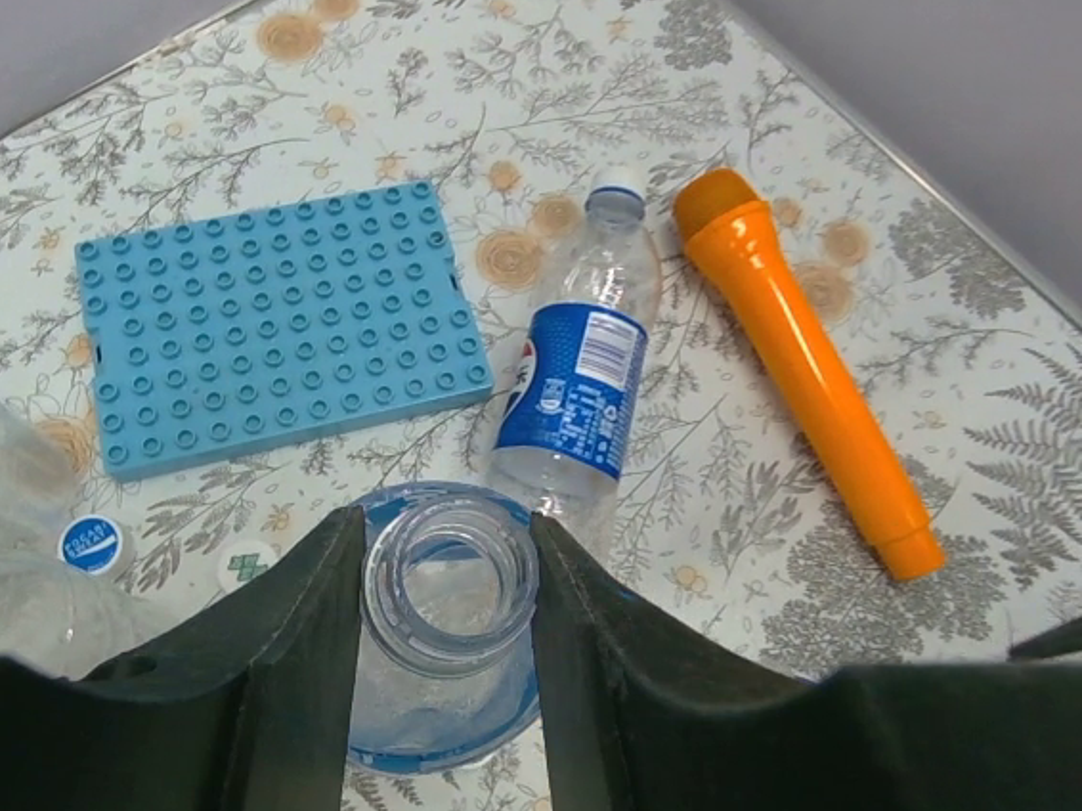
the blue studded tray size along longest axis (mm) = 188
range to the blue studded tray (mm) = 378
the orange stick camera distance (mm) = 384
